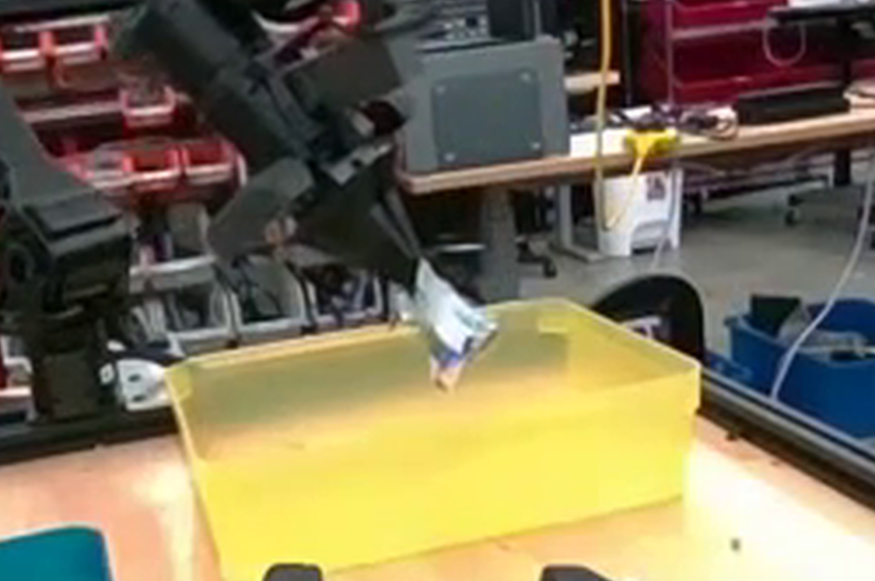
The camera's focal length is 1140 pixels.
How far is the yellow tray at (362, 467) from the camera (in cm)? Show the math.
Real size ≈ 24.4 cm
Edges: (198, 481), (696, 371)
Size in the image = √((696 - 198)² + (481 - 371)²) = 510 px
Distance from the camera = focal length · real size / size in the image = 1140 · 24.4 / 510 = 54.5 cm
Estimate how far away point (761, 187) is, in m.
4.949
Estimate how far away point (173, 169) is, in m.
2.396
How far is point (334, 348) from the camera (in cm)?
72.1
